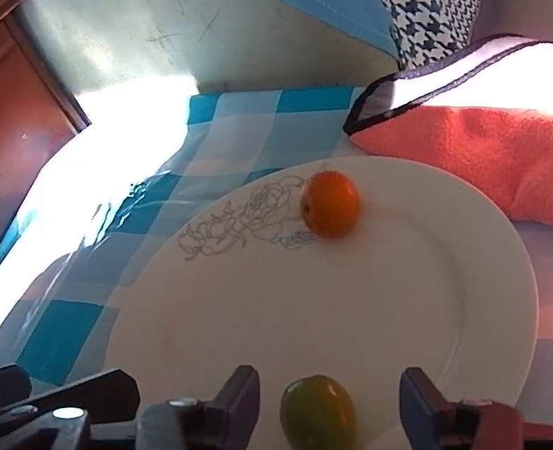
quick q: point 505,237 farther from cam than point 414,74? Answer in JSON. Answer: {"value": false}
From the camera's point of view, is point 538,203 or point 292,122 farther away? Answer in JSON. Answer: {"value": "point 292,122"}
Point 134,220 or point 325,435: which one is farther away from the camera? Answer in JSON. Answer: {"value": "point 134,220"}
distance camera point 255,353
I need it in cm. Answer in JSON. Answer: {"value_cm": 23.6}
How far do you reckon point 325,435 is from point 134,220 (cm)? Answer in JSON. Answer: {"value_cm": 22.9}
